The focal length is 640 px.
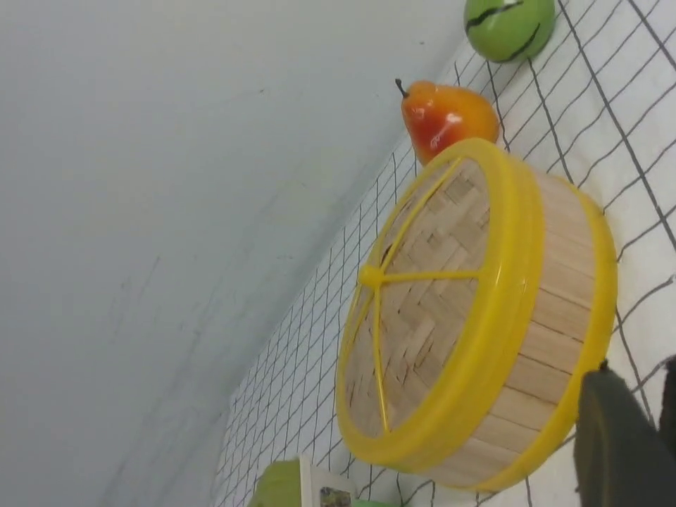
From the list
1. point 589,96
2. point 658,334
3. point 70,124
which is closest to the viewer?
point 658,334

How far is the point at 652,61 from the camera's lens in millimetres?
375

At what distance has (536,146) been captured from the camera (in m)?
0.467

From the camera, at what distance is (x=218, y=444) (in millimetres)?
1057

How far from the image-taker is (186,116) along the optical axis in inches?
31.17

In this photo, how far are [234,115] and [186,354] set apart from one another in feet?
1.295

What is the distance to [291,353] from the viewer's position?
87.7 centimetres

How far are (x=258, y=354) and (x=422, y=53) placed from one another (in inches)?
20.49

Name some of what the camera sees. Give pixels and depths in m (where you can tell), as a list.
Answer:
- basket [554,302]: 0.332 m
- lid [420,302]

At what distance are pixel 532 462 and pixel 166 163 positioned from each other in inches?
24.19

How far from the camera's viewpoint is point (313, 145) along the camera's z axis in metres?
0.821

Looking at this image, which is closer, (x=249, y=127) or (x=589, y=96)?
(x=589, y=96)

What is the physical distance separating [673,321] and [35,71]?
28.29 inches

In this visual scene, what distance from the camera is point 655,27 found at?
0.382m

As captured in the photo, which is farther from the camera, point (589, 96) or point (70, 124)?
point (70, 124)

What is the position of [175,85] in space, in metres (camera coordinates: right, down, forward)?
(-0.191, -0.198, 0.771)

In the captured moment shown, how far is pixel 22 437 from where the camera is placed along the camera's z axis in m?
1.051

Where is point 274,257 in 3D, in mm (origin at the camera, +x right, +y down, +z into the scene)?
(-89, 6, 910)
